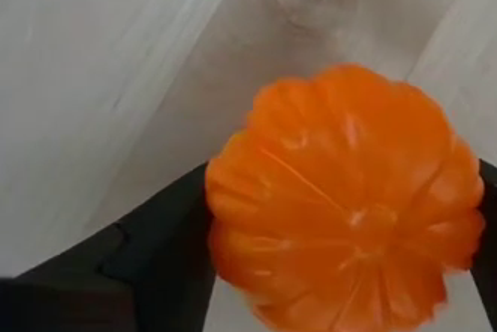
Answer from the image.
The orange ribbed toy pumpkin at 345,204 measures 4.2 cm across.
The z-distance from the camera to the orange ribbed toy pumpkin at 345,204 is 7.9 cm.
